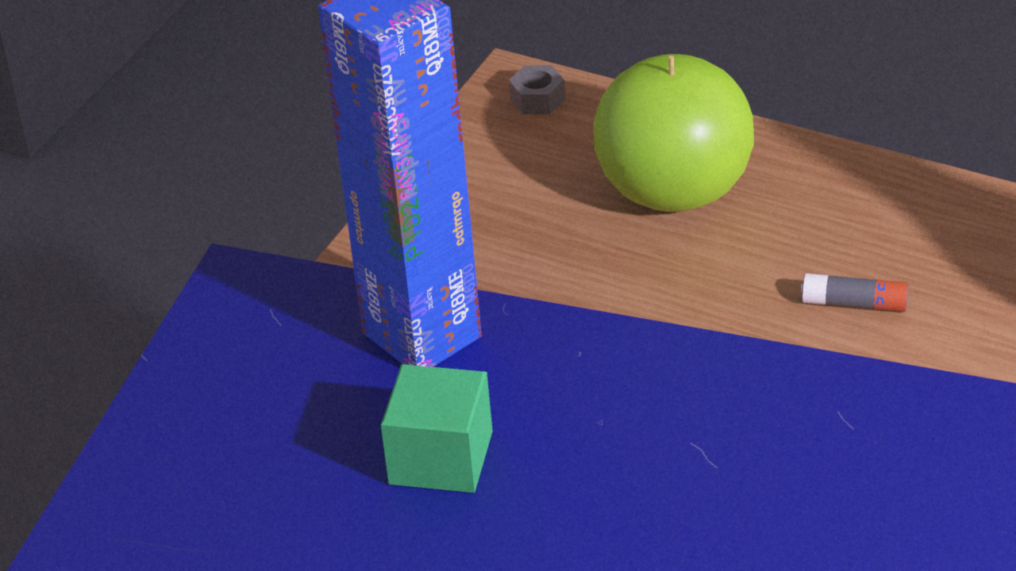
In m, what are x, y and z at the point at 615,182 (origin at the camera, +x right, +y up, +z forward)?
(0.054, 0.051, 1.352)

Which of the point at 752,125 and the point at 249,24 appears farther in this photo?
the point at 249,24

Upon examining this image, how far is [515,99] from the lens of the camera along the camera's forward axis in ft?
4.74

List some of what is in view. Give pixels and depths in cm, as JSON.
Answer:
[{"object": "block", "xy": [436, 428], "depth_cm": 120.7}, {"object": "box", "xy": [403, 174], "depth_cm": 121.3}]

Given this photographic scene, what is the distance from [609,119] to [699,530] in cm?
23.8

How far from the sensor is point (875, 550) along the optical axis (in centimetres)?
118.8

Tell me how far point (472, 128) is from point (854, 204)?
21.0 cm

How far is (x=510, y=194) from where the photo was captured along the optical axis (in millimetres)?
1392

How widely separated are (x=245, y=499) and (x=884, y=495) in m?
0.29

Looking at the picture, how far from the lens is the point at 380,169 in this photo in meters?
1.22

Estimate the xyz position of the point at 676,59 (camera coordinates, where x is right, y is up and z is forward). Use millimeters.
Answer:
(84, 112, 1348)

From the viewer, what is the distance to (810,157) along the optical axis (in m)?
1.40

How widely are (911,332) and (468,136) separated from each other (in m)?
0.27

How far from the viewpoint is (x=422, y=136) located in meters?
1.21

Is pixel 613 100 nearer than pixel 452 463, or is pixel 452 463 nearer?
pixel 452 463

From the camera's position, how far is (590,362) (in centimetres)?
129.1

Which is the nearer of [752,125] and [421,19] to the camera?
[421,19]

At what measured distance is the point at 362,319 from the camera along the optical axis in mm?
1308
